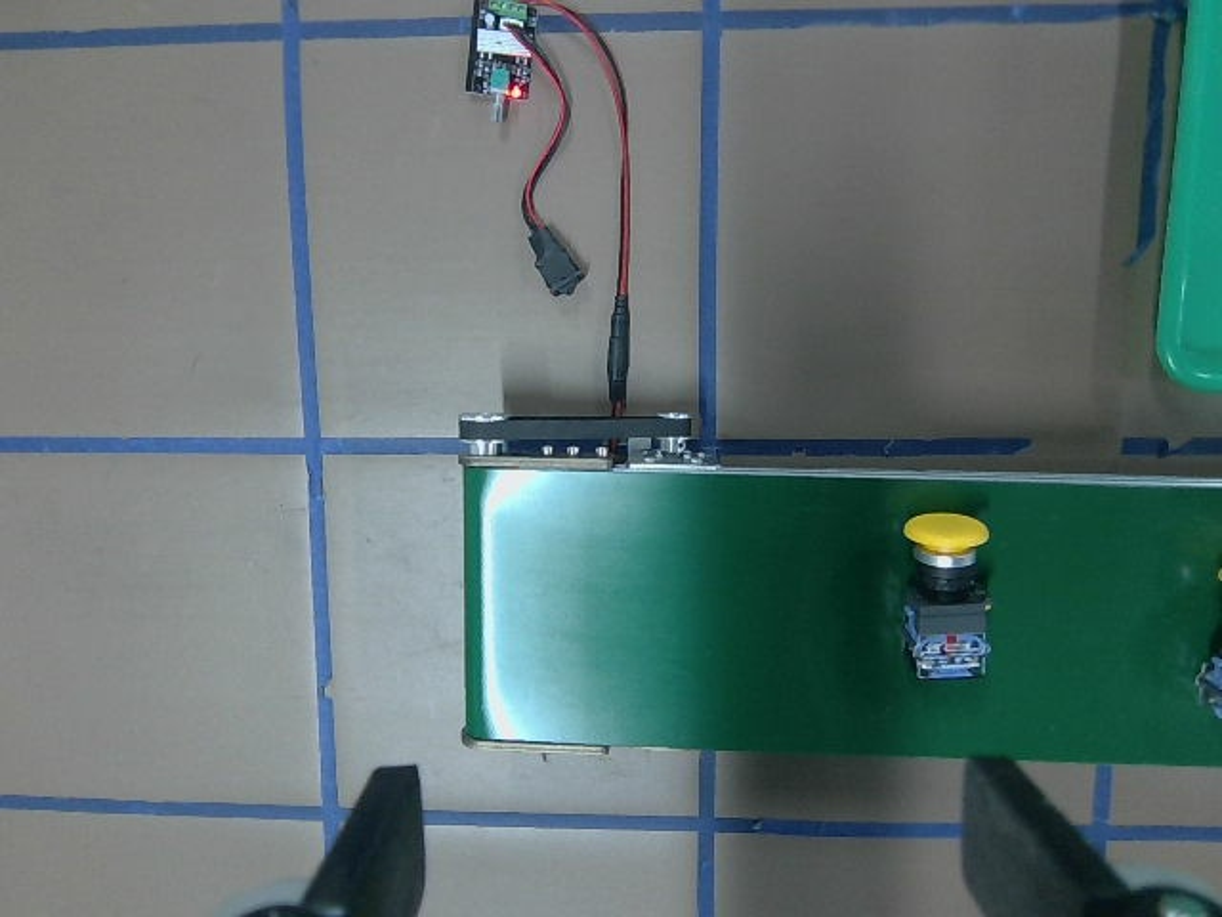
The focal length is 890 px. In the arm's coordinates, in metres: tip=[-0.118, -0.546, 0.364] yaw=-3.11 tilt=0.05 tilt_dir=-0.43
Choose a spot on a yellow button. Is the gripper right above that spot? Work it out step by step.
Yellow button: at (944, 533)
Where the gripper would land: (673, 520)
Gap right in the picture ~ 0.133 m
Gap up in the picture ~ -0.006 m
Picture right, in the arm's axes = (cos(yaw), sin(yaw)) = (cos(-3.11), sin(-3.11)) = (-1.000, -0.032)
Picture up, in the arm's axes = (-sin(yaw), cos(yaw)) = (0.032, -1.000)
Move = gap right * picture right + gap up * picture up = 0.133 * (-1.000, -0.032) + (-0.006) * (0.032, -1.000) = (-0.133, 0.002) m
Goal = tip + move = (-0.118, -0.546) + (-0.133, 0.002) = (-0.251, -0.544) m
Length of the move = sqrt((-0.133)**2 + 0.002**2) = 0.133 m
Lined up (within 0.02 m)? 0.133 >= 0.02, so no
